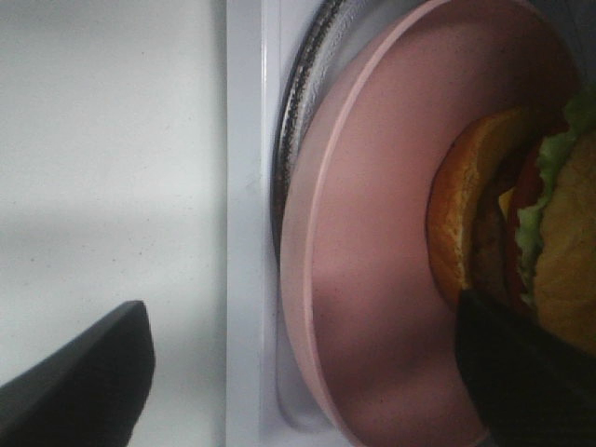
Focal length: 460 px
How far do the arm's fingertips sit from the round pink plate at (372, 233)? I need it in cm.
9.3 centimeters
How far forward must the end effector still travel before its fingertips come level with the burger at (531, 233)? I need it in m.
0.058 meters
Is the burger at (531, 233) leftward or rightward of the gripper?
right
